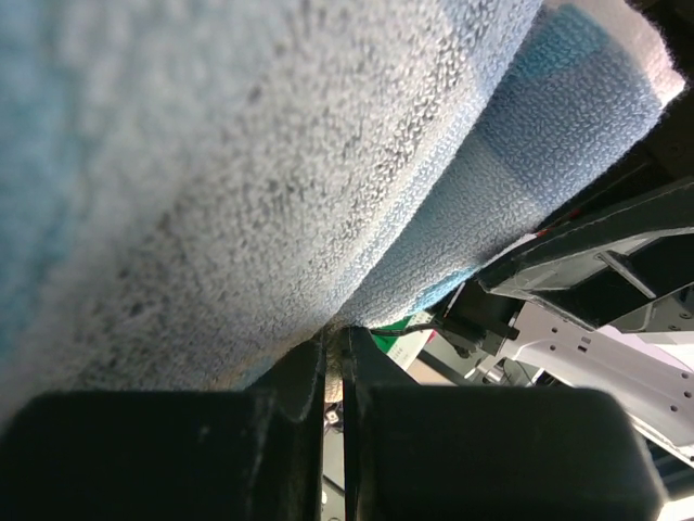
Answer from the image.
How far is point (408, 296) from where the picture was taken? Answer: Estimated at 119 mm.
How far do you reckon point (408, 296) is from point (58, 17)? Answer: ~98 mm
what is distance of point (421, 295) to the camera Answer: That's 120 mm.
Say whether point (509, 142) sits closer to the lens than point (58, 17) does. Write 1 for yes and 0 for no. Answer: 0
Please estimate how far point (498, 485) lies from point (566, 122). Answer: About 81 mm.
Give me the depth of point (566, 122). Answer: The depth is 88 mm.
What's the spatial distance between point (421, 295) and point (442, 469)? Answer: Roughly 91 mm in a straight line.
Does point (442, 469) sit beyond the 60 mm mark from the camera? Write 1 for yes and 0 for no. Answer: 0
